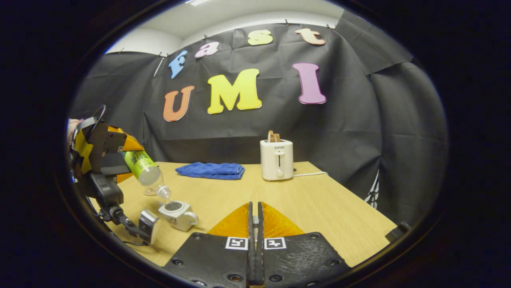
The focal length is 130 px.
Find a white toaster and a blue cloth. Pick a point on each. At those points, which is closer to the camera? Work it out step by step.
White toaster: pixel (276, 150), depth: about 47.1 cm
Blue cloth: pixel (226, 171), depth: about 55.7 cm
Compare the depths: 47.1 < 55.7
Closer: white toaster
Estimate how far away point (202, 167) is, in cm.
63.5
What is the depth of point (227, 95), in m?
0.73
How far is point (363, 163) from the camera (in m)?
0.56
